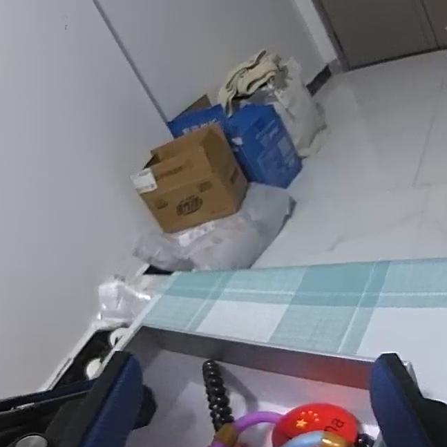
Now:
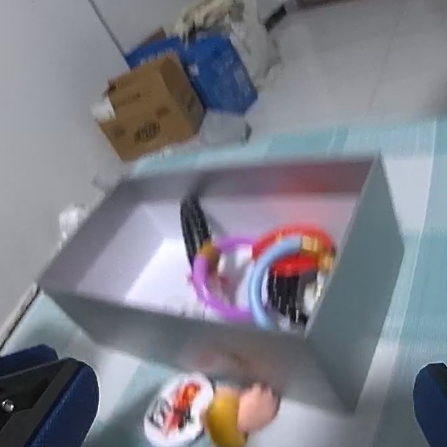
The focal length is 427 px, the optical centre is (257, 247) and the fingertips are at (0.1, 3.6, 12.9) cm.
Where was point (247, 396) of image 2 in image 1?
out of view
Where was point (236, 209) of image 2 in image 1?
[258, 376]
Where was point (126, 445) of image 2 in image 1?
out of view
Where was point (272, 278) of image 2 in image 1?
out of view
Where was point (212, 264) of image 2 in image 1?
[230, 446]
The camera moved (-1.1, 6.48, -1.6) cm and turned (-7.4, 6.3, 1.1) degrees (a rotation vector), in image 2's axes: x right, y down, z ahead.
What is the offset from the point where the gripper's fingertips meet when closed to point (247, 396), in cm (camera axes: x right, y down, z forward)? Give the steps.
Same point in image 1: out of view, so can't triangulate
Estimated depth ≈ 17.2 cm
Right of the camera ≈ -0.4 cm
Down from the camera ≈ 6.3 cm
From the fingertips = (right, down, depth) − fingertips = (-0.4, 6.3, 17.2) − (0.1, 3.6, 12.9) = (-0.5, 2.7, 4.3) cm
Between the fingers? no
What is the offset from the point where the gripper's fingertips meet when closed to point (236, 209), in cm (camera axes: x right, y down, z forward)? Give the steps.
Same point in image 1: (258, 376)
Lens distortion: small
Corrected for the turn = (258, 376) rotated by (7.4, -6.3, -1.1) degrees = (213, 319)
Shift in y = 319 − 209 = 110 px
Pixels from centre = 319 − 247 = 72 px
Depth = (focal length × move down − pixels from centre × move ahead) / shift = (427 × 6.48 − 72 × (-1.6)) / 110 = (2766.96 − (-115.2)) / 110 = 2882.16 / 110 = 26.2 cm
Right of the camera = (x − centre x) × depth / focal length = (236 − 257) × 26.2 / 427 = -1.3 cm
Down from the camera = (y − centre y) × depth / focal length = (209 − 247) × 26.2 / 427 = -2.3 cm
From the fingertips = (right, down, depth) − fingertips = (-1.3, -2.3, 26.2) − (0.1, 3.6, 12.9) = (-1.4, -5.9, 13.3) cm
Between the fingers? no
